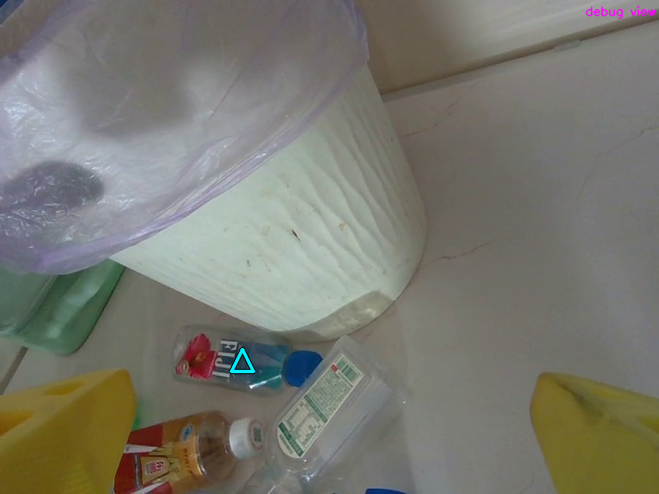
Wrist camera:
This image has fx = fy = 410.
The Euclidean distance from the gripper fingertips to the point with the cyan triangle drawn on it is 26.9 centimetres.
